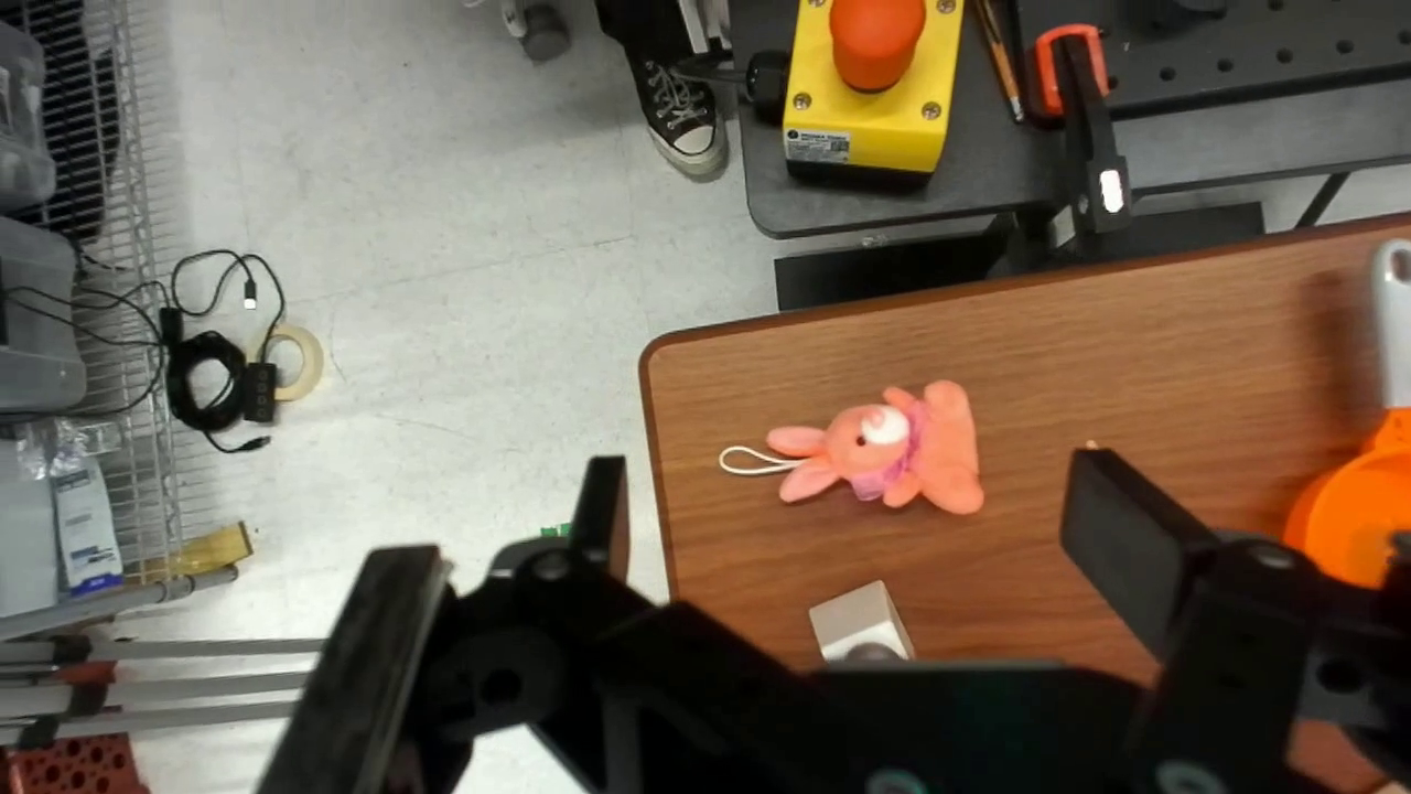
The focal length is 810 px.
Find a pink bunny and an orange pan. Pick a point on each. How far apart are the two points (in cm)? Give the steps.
Pink bunny: at (894, 448), depth: about 33.1 cm
Orange pan: at (1349, 514), depth: about 32.5 cm
Gap in the image plane: about 18.3 cm
Depth gap = 33.1 - 32.5 = 0.6 cm
Straight-line distance = sqrt(gap in the image plane^2 + depth gap^2) = sqrt(18.3^2 + 0.6^2) = 18.3 cm
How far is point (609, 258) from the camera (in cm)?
117.3
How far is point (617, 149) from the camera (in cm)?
117.9
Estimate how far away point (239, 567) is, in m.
1.249
